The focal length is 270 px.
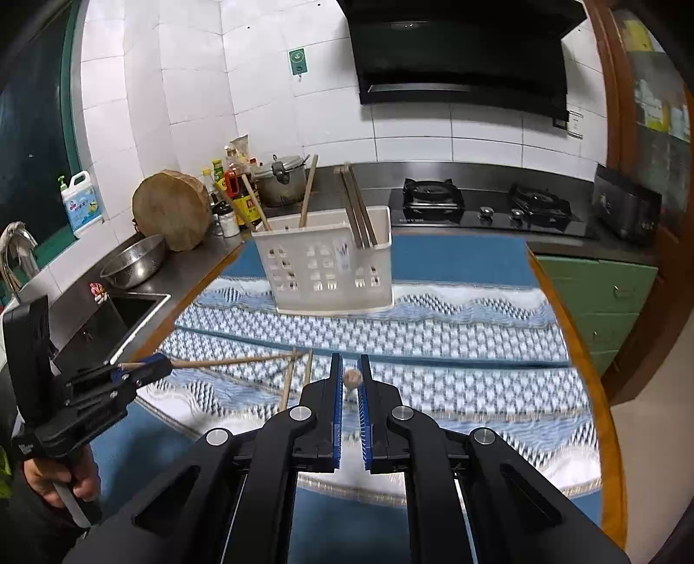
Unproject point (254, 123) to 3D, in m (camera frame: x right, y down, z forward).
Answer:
(-0.435, -0.820, 1.029)

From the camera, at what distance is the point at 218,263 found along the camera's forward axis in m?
0.69

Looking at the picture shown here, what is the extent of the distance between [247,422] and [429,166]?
3.607ft

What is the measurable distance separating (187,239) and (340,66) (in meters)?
0.93

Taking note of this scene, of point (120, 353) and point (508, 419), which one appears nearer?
point (508, 419)

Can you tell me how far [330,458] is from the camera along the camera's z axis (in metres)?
0.06

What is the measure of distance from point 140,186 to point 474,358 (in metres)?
1.08

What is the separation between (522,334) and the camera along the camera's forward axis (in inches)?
12.47

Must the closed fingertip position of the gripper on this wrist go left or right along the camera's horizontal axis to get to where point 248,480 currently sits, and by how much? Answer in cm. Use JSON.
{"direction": "left", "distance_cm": 2.3}

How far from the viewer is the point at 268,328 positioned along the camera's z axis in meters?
0.41

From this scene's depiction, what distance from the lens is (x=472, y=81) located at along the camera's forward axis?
0.70 m

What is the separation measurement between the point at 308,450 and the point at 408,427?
0.03 m

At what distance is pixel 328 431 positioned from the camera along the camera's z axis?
67 millimetres

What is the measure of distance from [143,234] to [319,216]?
0.88m

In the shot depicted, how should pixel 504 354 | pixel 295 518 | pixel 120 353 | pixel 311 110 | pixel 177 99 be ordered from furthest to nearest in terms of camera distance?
pixel 311 110 > pixel 177 99 > pixel 120 353 > pixel 504 354 > pixel 295 518

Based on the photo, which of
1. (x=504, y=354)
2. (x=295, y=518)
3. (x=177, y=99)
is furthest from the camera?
(x=177, y=99)

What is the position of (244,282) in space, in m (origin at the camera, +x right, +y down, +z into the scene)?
(-0.213, -0.027, 0.536)

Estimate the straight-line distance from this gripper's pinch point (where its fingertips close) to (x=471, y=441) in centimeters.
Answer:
7.7

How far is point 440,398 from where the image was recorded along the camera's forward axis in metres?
0.27

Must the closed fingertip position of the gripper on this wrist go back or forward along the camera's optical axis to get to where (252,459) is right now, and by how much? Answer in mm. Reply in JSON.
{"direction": "back", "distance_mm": 77}

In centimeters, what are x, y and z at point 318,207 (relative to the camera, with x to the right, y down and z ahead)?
(-10.5, -33.4, 97.1)

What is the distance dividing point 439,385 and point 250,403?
0.23 metres

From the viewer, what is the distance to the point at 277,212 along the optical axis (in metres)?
0.98

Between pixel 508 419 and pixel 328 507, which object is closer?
pixel 328 507

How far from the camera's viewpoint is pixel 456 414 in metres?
0.25

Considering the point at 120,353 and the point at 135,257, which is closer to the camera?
the point at 120,353

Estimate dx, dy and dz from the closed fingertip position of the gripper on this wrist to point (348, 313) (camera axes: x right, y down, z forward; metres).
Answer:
(0.002, -0.009, 0.282)
